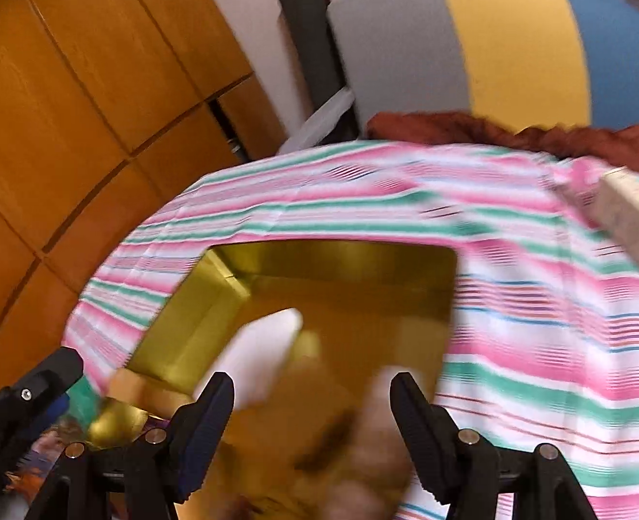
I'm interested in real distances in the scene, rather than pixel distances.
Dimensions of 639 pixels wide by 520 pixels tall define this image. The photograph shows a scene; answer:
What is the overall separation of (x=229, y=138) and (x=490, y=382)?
118.8 cm

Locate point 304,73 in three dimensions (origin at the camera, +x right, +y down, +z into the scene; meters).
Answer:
(-0.049, -0.712, 0.969)

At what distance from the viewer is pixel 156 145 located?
0.80m

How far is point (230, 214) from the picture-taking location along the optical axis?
482mm

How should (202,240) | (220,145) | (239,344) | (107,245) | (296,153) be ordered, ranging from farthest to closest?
(220,145) > (107,245) > (296,153) > (202,240) > (239,344)

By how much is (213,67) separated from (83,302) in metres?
0.98

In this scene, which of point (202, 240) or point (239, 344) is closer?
point (239, 344)

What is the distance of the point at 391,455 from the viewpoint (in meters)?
0.13

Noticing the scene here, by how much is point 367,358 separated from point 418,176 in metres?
0.23

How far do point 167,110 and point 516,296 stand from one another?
3.450 ft

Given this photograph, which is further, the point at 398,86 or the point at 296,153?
the point at 398,86

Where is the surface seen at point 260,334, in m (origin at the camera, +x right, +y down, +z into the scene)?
(-0.048, 0.060, 0.232)

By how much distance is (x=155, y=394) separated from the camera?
0.681ft

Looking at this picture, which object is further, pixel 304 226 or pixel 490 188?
pixel 304 226

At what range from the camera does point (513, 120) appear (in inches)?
26.01

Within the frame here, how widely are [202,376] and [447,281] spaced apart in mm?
248

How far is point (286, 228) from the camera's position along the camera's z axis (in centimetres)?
38.1

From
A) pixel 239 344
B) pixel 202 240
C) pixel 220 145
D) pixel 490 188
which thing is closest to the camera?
pixel 239 344

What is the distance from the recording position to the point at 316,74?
3.081ft

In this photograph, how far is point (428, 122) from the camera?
1.554ft

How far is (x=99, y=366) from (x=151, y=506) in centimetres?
43.3

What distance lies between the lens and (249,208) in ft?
1.53

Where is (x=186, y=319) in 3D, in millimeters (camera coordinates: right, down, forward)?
(-150, 64, 306)
